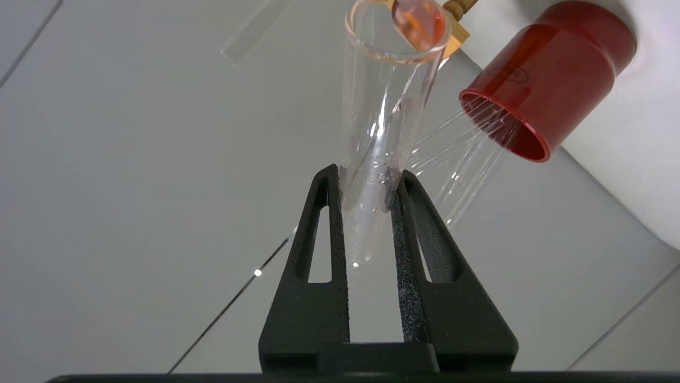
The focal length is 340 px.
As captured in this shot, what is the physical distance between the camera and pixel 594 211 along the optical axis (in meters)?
0.45

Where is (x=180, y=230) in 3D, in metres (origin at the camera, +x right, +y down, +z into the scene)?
(-0.213, 0.056, 0.465)

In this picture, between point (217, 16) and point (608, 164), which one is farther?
point (217, 16)

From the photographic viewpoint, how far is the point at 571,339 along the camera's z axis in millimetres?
476

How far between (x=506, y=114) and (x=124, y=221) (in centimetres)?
47.7

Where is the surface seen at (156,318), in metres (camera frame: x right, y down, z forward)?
(-0.259, 0.186, 0.488)

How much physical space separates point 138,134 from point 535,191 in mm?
522

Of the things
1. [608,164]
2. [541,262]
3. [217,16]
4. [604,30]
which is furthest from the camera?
[541,262]

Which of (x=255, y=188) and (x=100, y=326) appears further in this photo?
(x=100, y=326)

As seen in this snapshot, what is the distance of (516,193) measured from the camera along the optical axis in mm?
447

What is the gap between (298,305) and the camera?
77 mm

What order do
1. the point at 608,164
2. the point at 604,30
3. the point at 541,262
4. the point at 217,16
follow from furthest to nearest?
1. the point at 541,262
2. the point at 217,16
3. the point at 608,164
4. the point at 604,30

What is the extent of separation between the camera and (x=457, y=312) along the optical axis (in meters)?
0.07

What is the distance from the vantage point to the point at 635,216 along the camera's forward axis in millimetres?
441

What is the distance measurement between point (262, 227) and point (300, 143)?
125 mm

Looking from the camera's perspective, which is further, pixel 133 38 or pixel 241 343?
pixel 241 343

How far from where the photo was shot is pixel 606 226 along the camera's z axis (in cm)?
45.0

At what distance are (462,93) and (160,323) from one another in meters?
0.50

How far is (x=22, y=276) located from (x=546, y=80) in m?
0.66

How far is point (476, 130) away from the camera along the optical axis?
17.18 inches

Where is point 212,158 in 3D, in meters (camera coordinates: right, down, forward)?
(-0.163, -0.039, 0.448)

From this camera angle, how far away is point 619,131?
31.7 cm

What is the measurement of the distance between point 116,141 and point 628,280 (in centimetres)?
70.9
